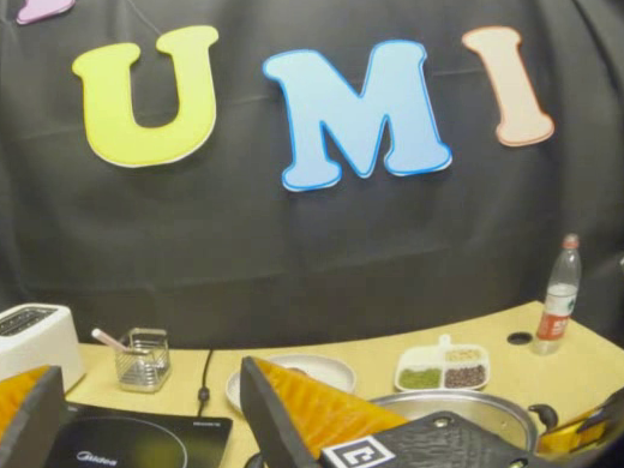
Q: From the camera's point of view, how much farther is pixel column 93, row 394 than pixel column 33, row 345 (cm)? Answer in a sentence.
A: Depth-wise, pixel column 93, row 394 exceeds pixel column 33, row 345 by 10.3 centimeters.
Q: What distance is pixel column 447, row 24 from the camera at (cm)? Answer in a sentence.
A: Relative to the camera, pixel column 447, row 24 sits at a depth of 78.1 centimeters.
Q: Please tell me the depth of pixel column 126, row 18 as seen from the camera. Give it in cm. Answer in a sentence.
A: Looking through the camera, pixel column 126, row 18 is about 70.0 centimeters away.
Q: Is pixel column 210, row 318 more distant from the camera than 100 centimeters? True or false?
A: false
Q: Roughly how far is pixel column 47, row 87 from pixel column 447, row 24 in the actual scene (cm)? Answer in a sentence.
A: The distance separating pixel column 47, row 87 and pixel column 447, row 24 is roughly 101.4 centimeters.
